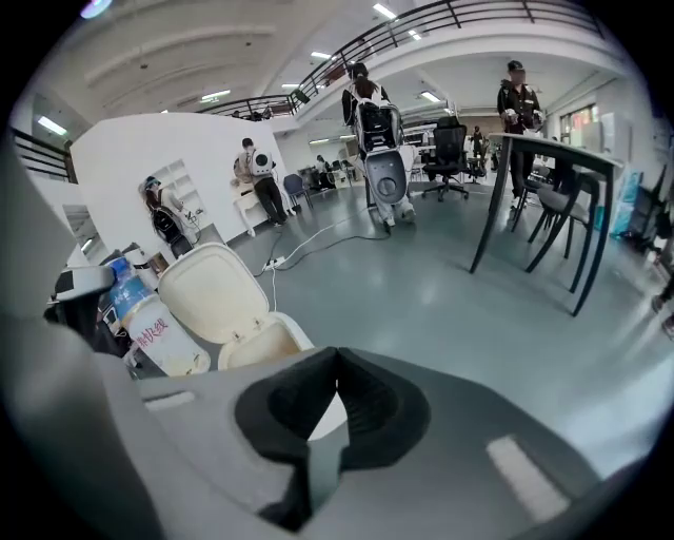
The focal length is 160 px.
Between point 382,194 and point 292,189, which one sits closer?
point 382,194

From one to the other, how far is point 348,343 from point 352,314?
0.163m

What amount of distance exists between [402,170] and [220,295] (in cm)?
148.6

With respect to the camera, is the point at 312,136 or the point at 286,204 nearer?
the point at 286,204

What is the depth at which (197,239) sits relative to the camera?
5.657 feet

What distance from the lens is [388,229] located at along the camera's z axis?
1501 millimetres

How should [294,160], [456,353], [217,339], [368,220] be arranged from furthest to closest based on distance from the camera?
[294,160], [368,220], [456,353], [217,339]

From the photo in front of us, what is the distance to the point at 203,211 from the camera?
2266 mm

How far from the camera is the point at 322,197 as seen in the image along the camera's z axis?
161.79 inches

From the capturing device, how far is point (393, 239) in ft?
4.312

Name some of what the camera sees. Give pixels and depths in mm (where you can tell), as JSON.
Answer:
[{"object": "open lid", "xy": [216, 291], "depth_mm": 289}, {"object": "gripped bottle", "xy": [158, 331]}]

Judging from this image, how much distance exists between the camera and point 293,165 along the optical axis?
5.486 meters

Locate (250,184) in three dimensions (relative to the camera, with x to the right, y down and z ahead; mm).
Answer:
(-1760, -1694, 2725)

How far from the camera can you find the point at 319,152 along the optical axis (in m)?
6.134

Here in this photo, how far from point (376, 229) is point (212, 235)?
9.838 feet

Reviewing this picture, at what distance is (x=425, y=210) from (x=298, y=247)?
5.049ft

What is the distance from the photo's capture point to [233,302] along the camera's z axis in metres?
0.320

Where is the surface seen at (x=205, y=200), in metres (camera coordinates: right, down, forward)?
(-2.371, -1.217, 2.238)
